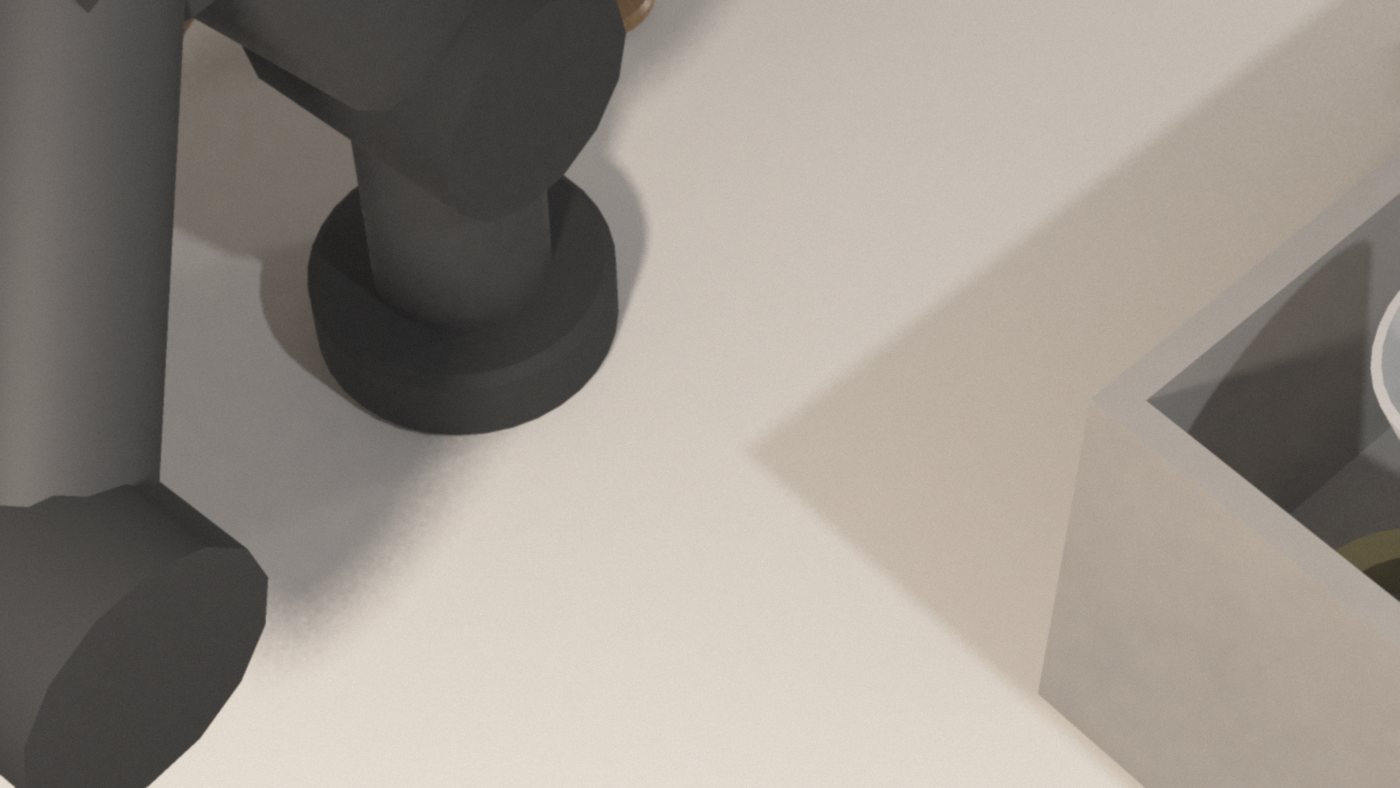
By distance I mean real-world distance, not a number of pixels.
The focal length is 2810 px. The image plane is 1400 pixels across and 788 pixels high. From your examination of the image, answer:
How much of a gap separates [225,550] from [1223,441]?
13.02 inches

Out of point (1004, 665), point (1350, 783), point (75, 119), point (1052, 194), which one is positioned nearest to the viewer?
point (75, 119)

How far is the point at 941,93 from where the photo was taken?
1.112 meters

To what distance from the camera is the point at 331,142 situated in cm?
109.9

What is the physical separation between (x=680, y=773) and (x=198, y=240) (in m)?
0.294

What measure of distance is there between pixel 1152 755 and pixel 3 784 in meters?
0.379

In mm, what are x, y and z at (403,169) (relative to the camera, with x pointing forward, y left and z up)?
(909, 96, 73)

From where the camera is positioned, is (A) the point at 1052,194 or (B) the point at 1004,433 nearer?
(B) the point at 1004,433

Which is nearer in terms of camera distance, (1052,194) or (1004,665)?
(1004,665)

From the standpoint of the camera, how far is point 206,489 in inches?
39.50

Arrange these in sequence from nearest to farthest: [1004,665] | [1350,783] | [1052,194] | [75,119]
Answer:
[75,119] → [1350,783] → [1004,665] → [1052,194]

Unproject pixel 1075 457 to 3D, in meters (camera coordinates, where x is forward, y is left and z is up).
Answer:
(1.009, -0.135, -0.023)

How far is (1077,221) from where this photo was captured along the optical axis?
107.3 cm

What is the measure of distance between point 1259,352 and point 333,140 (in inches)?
15.97

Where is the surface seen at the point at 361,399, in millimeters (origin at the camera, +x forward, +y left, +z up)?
(1016, 122, -2)

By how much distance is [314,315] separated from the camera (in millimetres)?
1013

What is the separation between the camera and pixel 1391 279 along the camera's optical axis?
35.67 inches

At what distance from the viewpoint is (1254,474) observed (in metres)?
0.932

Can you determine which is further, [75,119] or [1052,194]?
[1052,194]

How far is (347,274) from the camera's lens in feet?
3.332

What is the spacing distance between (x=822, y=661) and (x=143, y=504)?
0.306 metres

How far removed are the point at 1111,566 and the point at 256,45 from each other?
0.302m

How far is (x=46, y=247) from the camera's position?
2.322 ft
